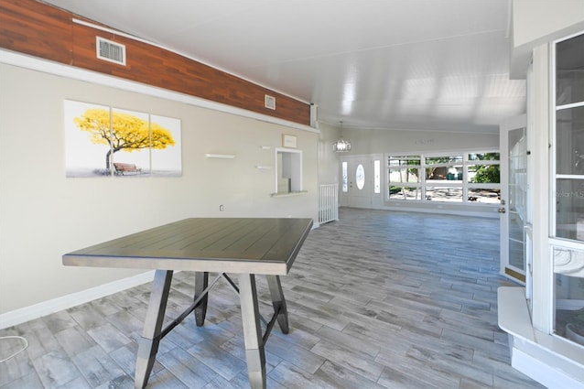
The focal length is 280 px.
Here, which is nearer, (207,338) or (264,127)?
(207,338)

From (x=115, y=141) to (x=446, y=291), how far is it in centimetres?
410

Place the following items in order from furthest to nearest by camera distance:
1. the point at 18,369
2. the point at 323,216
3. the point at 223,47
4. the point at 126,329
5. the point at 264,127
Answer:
1. the point at 323,216
2. the point at 264,127
3. the point at 223,47
4. the point at 126,329
5. the point at 18,369

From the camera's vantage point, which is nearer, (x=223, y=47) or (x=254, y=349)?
(x=254, y=349)

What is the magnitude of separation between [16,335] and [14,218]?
1002mm

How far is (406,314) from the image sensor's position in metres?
2.61

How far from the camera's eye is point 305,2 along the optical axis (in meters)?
2.56

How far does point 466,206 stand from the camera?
9126 millimetres

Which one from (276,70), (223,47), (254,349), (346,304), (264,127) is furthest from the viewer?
(264,127)

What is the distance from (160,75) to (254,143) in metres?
1.96

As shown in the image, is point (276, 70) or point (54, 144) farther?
point (276, 70)

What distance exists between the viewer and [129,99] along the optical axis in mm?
3304

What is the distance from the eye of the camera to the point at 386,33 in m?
3.02

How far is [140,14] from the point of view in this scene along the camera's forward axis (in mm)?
2877

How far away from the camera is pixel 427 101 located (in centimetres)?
559

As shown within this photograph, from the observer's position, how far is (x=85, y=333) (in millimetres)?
2350

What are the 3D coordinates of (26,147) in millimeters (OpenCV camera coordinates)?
(-2443, -429, 2571)

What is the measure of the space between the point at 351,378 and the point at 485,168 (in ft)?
30.6

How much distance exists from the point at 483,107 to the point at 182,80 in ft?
18.9

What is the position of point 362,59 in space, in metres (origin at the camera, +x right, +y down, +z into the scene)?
(0.96, -1.81, 3.77)

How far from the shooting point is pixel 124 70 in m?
3.27

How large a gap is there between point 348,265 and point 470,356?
2137mm

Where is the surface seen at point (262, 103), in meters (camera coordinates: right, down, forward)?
(-0.57, -1.75, 5.40)
